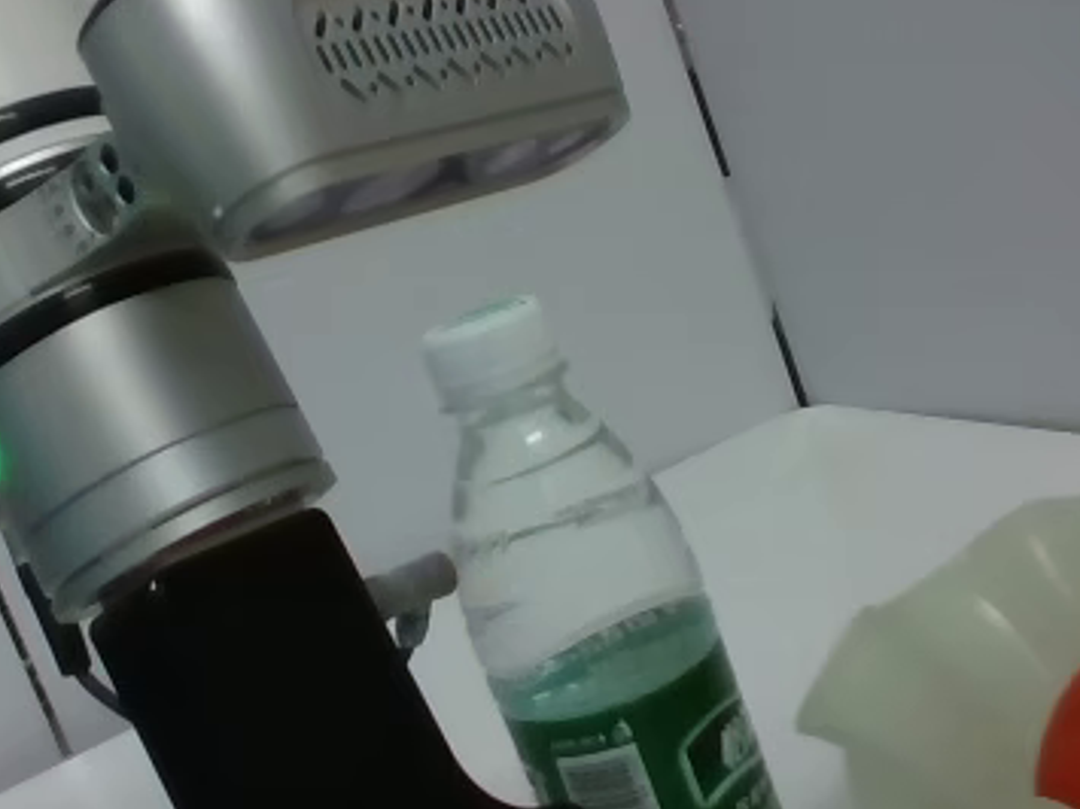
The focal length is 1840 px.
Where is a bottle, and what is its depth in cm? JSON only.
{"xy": [606, 661], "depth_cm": 44.7}
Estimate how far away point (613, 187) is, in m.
0.918
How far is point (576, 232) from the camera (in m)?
0.914
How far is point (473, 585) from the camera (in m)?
0.461
